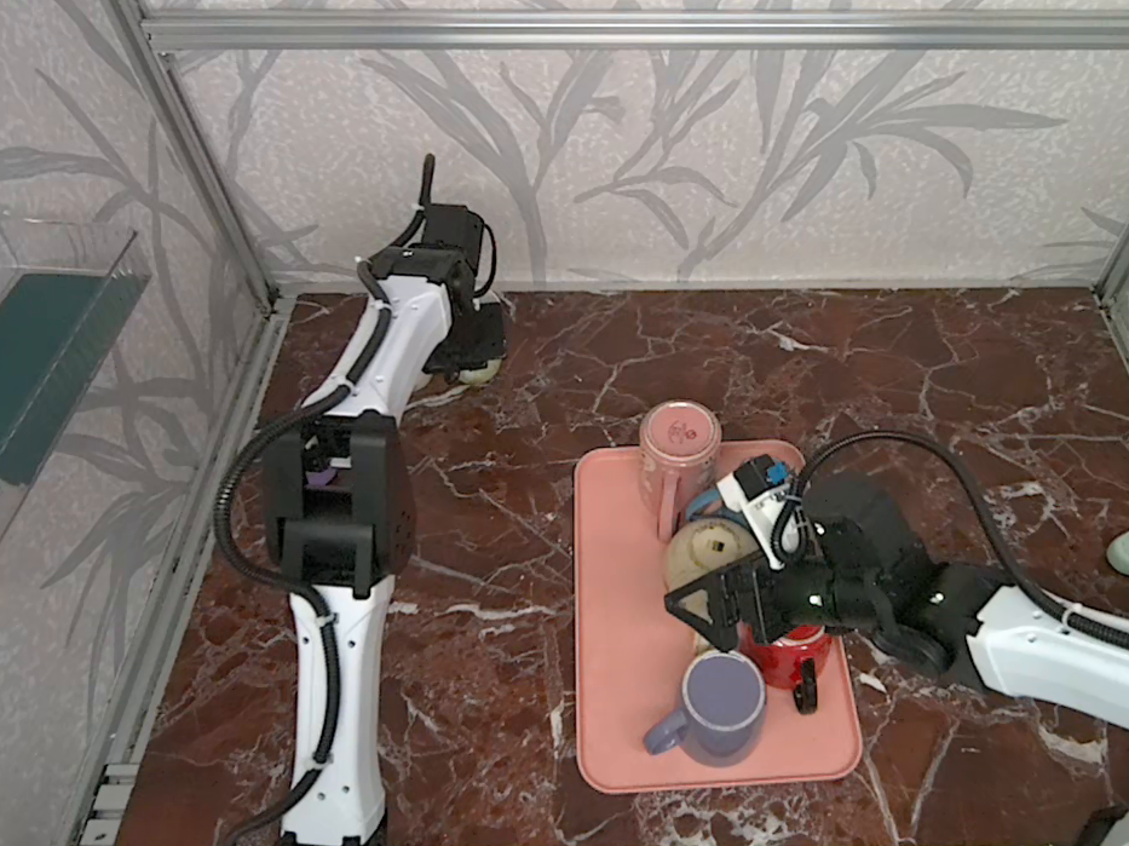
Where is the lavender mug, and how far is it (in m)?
(718, 718), 0.778 m
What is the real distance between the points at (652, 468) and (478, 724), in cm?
30.3
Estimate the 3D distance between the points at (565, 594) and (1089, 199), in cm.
85.0
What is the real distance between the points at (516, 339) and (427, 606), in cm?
39.1
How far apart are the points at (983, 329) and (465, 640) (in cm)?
77.6
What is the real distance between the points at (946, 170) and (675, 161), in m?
0.350
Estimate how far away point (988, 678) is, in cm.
60.4
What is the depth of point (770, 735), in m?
0.853
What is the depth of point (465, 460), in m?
1.064
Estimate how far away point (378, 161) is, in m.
1.126
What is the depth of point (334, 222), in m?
1.199
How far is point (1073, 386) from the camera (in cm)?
113.8
